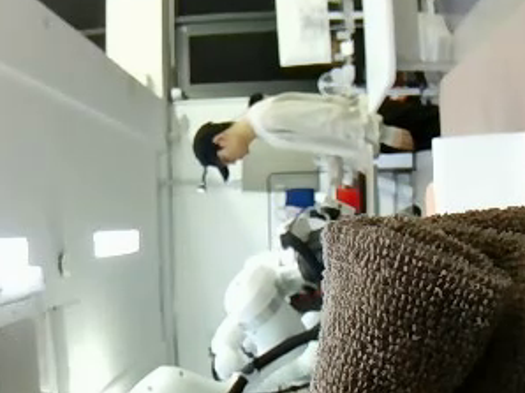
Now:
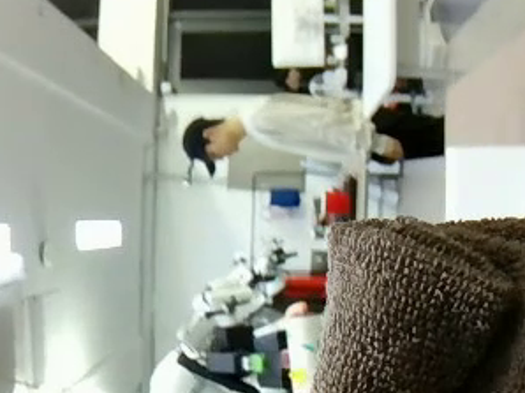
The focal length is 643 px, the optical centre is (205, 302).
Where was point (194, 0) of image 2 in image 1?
[199, 4]
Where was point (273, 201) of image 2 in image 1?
[289, 202]
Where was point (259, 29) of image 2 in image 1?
[265, 29]
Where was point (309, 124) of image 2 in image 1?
[316, 120]
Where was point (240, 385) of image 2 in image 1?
moved
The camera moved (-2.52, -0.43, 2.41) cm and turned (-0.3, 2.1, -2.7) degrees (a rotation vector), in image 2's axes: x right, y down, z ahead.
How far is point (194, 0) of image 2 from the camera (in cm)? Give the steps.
Same point in image 1: (199, 4)
Lens distortion: too large to triangulate
Depth by eye ≈ 556.7 cm
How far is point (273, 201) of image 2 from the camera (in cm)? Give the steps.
Same point in image 1: (289, 202)
Lens distortion: small
With the camera's turn undone = (289, 202) rotated by (0.3, -2.1, 2.7) degrees = (270, 202)
Parallax in x = 270 - 273 = -3 px, too small to triangulate
Depth by eye ≈ 555.2 cm
